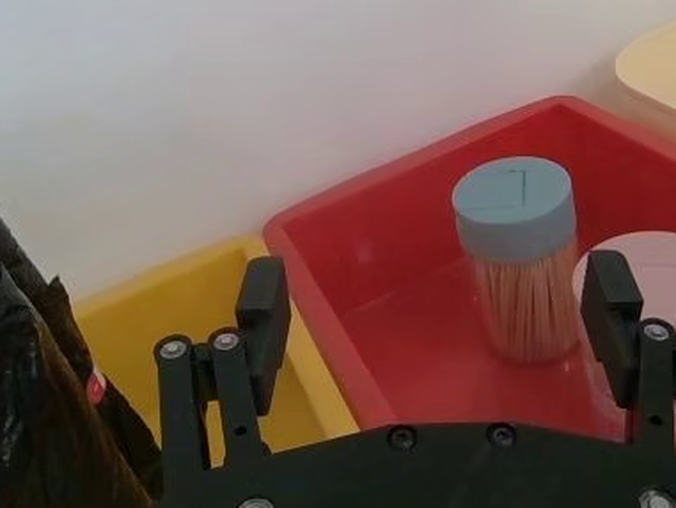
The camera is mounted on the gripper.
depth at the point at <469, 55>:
14 inches.
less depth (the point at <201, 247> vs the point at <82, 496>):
The point at <82, 496>.
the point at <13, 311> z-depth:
6 inches.
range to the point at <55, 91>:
11 inches.
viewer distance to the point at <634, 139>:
12 inches.
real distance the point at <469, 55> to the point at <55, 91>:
8 inches.
